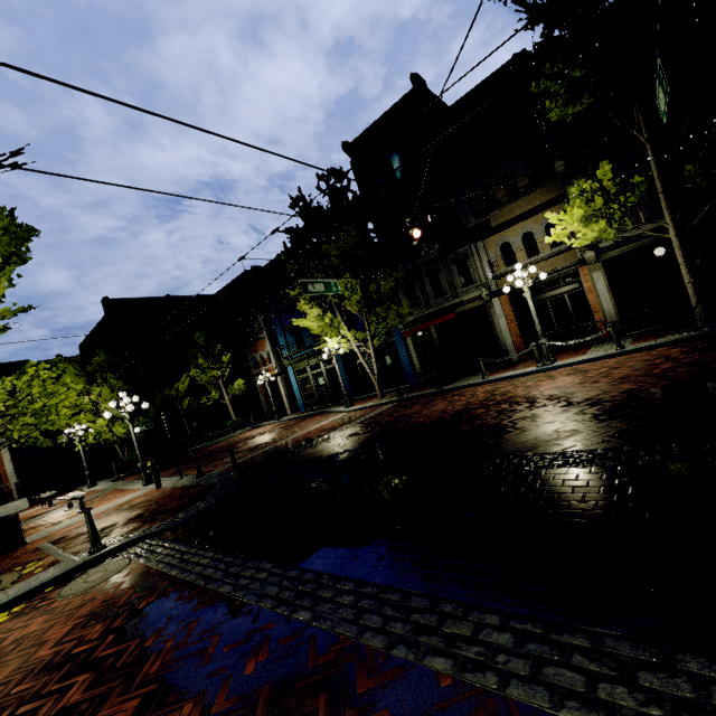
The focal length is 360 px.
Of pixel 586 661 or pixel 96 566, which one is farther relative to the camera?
pixel 96 566

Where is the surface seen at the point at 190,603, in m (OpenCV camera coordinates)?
(-1.92, 2.82, 4.11)

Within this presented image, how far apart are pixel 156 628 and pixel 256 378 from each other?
27.3 metres

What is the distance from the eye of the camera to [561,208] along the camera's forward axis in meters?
15.0

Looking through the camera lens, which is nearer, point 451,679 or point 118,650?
point 451,679

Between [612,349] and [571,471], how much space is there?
9008 millimetres

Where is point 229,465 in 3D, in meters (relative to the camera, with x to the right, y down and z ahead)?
(-4.62, 3.90, 12.92)

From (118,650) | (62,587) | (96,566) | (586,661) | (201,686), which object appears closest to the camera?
(586,661)

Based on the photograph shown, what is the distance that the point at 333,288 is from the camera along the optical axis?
38.7ft

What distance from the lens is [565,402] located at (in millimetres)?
7574

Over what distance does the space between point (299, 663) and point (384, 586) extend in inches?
36.5

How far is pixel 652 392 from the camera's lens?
6449 mm

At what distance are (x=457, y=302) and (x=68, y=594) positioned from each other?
55.4 ft

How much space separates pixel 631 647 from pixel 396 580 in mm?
1812

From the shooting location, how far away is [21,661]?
3.99 m

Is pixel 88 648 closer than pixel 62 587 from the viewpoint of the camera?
Yes

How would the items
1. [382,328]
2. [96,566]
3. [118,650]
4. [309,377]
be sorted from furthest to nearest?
1. [309,377]
2. [382,328]
3. [96,566]
4. [118,650]

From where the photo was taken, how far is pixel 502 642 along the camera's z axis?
2338 mm

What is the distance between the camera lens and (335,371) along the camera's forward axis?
2447cm

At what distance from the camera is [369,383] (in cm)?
2395

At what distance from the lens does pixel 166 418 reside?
12562 millimetres

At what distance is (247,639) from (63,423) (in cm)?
647

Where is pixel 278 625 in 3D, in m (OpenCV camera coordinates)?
(-0.72, 2.42, 3.23)
